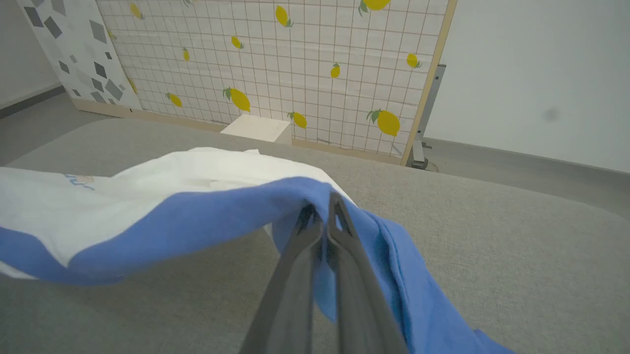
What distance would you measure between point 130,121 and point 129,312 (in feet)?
1.47

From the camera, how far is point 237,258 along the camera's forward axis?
255 millimetres

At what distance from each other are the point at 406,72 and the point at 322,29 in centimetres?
28.9

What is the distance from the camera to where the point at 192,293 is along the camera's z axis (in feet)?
0.75

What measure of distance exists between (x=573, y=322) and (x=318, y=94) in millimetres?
821

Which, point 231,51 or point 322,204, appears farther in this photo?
point 231,51

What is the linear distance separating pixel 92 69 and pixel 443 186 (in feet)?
5.09

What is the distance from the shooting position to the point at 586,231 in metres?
0.30

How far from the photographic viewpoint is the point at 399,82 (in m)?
0.77

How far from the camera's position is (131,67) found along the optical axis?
103.7cm

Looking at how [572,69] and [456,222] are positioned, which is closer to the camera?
[456,222]

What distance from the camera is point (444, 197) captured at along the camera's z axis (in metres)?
0.34

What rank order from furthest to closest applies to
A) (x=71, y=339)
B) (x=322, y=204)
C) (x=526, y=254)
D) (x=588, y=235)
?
1. (x=588, y=235)
2. (x=526, y=254)
3. (x=71, y=339)
4. (x=322, y=204)

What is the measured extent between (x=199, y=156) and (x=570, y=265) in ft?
1.57

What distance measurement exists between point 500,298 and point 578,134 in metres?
1.04

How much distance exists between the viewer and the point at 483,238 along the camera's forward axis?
0.29 m

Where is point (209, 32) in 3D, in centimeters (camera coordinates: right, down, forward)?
(-37.5, -51.3, 84.3)

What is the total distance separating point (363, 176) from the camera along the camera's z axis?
0.37 m

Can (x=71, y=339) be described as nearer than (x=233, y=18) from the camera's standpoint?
Yes

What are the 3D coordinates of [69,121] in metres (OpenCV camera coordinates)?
(-1.344, -0.303, 1.263)

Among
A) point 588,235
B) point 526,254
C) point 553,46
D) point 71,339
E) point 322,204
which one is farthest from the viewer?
point 553,46

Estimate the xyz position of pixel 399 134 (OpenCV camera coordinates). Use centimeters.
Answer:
(30.2, -15.2, 87.2)

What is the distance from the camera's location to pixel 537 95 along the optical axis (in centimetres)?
81.6
